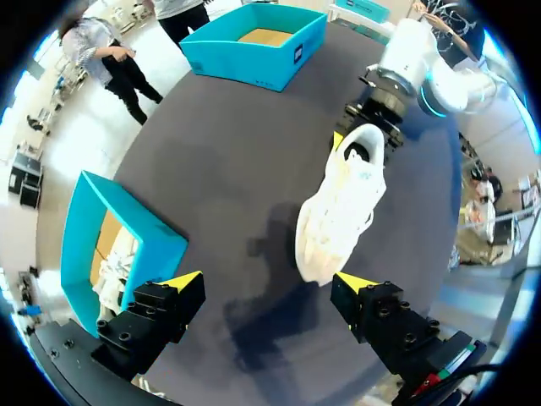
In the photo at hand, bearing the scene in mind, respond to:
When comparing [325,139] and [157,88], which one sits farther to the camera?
[157,88]

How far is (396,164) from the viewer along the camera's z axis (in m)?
0.34

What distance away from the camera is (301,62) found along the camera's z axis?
0.38m

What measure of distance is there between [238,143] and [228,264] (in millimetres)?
251

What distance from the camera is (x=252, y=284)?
319 millimetres

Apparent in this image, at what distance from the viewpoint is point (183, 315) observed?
74 millimetres

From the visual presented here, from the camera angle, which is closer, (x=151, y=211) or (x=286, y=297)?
(x=286, y=297)

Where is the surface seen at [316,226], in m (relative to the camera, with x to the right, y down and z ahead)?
(0.073, 0.029, 0.268)

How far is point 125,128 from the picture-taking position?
1307mm

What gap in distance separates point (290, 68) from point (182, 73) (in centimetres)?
189.5

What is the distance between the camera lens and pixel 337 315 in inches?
11.80

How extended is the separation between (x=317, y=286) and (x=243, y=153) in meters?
0.31

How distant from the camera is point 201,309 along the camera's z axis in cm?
31.3

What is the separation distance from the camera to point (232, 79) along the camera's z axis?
0.40 m

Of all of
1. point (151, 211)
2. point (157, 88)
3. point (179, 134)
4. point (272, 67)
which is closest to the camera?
point (272, 67)

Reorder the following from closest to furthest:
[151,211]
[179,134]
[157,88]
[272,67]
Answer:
[272,67], [151,211], [179,134], [157,88]

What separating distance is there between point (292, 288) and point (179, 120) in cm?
47.7

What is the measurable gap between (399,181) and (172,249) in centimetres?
50.2

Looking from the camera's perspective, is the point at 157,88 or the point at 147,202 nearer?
the point at 147,202

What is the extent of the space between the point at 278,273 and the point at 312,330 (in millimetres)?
148

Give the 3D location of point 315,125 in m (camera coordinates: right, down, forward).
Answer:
(0.105, -0.184, 0.364)

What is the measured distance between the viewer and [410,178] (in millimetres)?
335

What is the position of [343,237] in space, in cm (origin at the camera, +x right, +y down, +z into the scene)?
(10.7, 4.3, 23.8)
